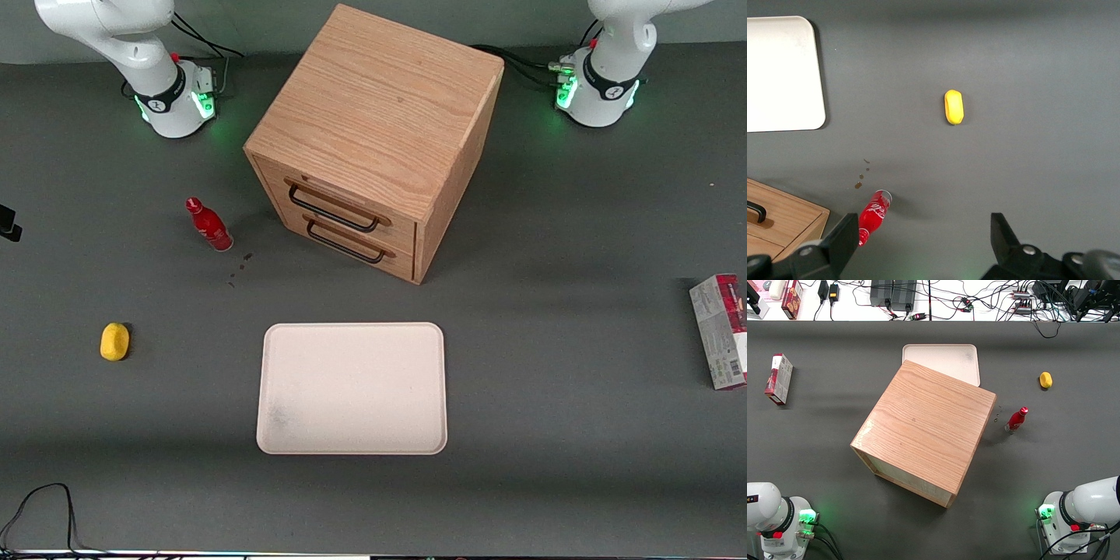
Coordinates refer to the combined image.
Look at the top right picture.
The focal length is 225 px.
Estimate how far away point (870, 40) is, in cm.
53.9
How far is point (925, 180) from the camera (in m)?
0.611
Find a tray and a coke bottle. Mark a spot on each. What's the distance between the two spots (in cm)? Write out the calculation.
Tray: pixel (782, 73), depth ≈ 55.2 cm
Coke bottle: pixel (873, 214), depth ≈ 50.1 cm
Offset in the image plane ≈ 41.1 cm
Depth offset = 55.2 - 50.1 = 5.1 cm
Total distance = sqrt(offset in the image plane^2 + depth offset^2) = sqrt(41.1^2 + 5.1^2) = 41.4 cm
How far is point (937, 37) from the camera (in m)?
0.539
